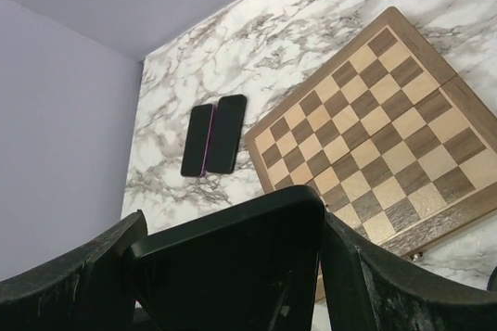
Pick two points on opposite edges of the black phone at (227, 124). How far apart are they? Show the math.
Real size ≈ 14.5 cm
Edge pixels: (218, 172), (233, 96)
Apparent size = sqrt((233 - 218)^2 + (172 - 96)^2) = 77 px
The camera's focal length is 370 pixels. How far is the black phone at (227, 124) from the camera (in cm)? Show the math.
Depth = focal length * real size / apparent size = 370 * 14.5 / 77 = 69.7 cm
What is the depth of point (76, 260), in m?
0.10
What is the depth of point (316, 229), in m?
0.13
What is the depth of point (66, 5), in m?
0.80
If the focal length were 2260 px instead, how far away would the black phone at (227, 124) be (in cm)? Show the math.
Depth = focal length * real size / apparent size = 2260 * 14.5 / 77 = 425.6 cm
